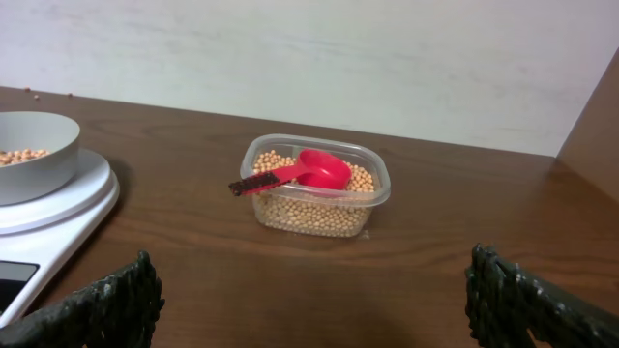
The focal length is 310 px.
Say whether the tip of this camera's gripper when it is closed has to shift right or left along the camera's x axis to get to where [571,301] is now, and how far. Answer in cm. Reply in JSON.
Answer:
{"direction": "right", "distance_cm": 5.1}

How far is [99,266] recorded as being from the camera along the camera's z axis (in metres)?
0.281

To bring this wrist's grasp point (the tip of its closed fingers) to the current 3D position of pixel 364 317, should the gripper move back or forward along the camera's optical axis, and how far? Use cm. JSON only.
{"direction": "forward", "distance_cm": 17.6}

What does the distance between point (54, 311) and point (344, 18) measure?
54.7 cm

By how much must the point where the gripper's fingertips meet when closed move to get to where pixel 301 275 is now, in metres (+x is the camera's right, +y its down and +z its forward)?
(-0.005, 0.065, 0.206)

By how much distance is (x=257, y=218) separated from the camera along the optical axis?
361 millimetres

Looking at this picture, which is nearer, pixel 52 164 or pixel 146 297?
pixel 146 297

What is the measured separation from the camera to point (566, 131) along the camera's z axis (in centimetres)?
62.8

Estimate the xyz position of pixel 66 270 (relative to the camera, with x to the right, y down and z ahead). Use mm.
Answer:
(-211, 86, 272)

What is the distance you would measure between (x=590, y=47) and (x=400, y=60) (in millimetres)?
335

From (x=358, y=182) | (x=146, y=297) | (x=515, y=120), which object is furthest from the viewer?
(x=515, y=120)

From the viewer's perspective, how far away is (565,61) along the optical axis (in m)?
0.560

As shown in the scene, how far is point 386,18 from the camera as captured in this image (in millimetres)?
519

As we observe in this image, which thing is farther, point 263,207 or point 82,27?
point 82,27

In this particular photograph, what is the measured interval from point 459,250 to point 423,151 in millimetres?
261

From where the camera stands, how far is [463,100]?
0.593 metres

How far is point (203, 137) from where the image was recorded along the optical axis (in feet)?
1.682

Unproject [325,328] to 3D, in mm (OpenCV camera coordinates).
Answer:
(16, 129, 258)

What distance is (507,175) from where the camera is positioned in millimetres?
549

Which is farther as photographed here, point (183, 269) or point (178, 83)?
point (178, 83)

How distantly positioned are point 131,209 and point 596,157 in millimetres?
768

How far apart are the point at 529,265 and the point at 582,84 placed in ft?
1.435

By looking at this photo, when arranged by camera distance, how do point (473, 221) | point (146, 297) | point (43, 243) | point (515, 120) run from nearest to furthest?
point (146, 297), point (43, 243), point (473, 221), point (515, 120)

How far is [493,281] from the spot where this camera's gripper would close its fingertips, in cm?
5.1

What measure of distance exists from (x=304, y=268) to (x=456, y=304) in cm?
14.8

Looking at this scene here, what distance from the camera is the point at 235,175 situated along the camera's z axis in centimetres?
43.3

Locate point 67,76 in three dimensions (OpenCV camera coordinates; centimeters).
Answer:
(-43.0, -17.1, 55.8)
